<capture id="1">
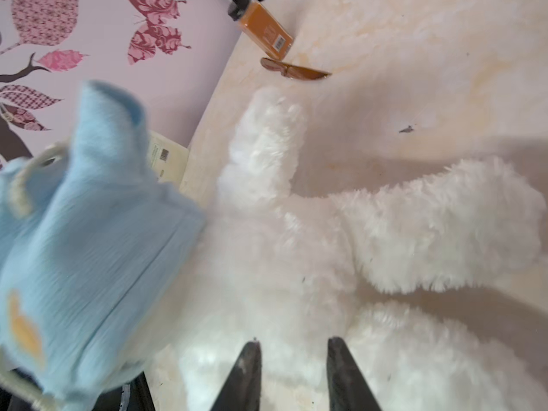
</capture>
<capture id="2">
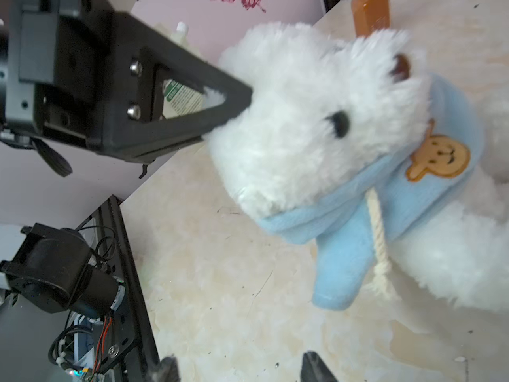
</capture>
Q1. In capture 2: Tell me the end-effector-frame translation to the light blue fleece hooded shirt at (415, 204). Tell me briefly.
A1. Go 10.4 centimeters right, 2.4 centimeters up and 7.7 centimeters forward.

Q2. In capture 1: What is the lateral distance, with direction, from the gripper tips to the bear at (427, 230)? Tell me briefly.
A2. 7.4 centimeters right, approximately.

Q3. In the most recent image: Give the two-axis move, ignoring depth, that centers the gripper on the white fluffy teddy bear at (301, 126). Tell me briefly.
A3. Just 3.3 centimeters right and 6.5 centimeters up.

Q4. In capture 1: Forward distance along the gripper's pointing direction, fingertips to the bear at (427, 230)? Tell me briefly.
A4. Approximately 6.5 centimeters.

